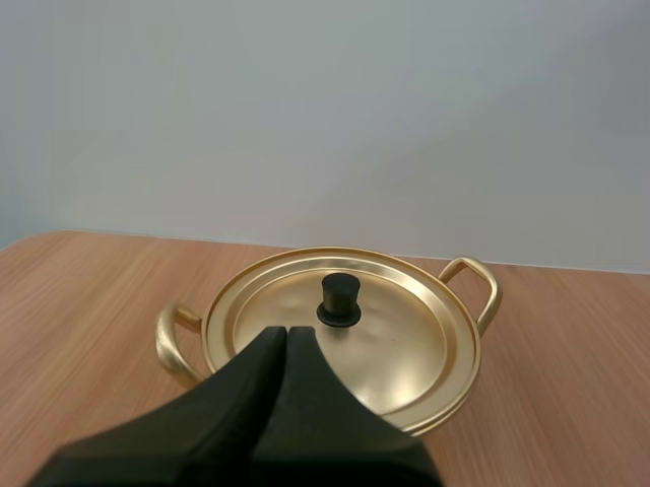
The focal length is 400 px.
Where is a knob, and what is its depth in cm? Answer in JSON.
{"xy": [340, 296], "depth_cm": 21.2}
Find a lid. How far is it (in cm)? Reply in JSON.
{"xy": [396, 346], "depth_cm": 20.8}
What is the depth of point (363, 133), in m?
0.376
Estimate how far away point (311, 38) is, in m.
0.335
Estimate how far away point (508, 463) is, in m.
0.240
